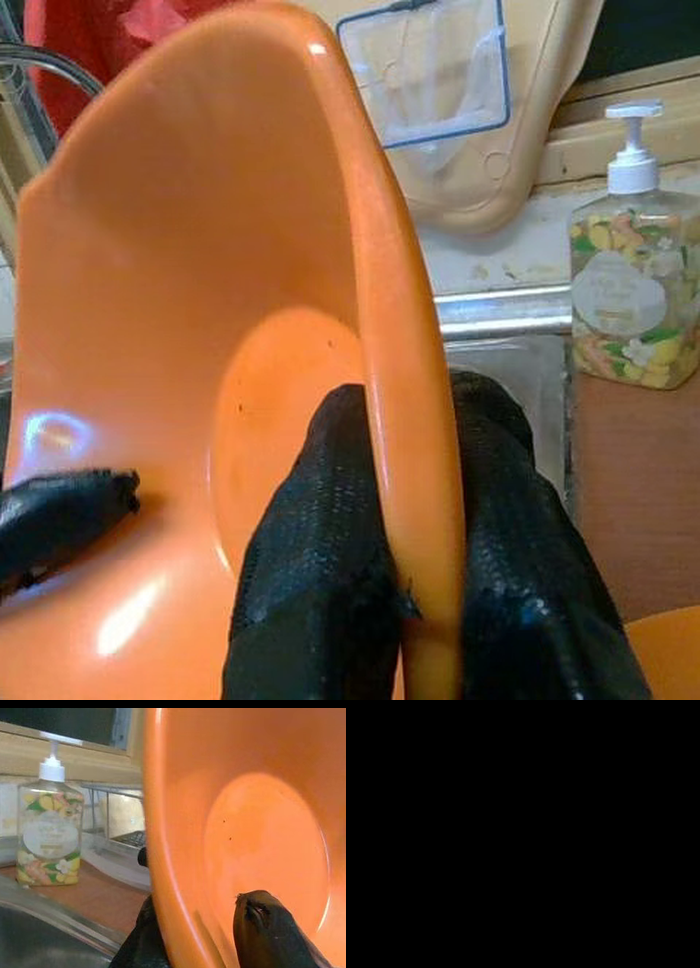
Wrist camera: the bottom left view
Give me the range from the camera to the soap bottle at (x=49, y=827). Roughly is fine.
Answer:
It's about 0.37 metres away.
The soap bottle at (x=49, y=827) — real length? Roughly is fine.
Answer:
I make the soap bottle at (x=49, y=827) about 0.16 metres.
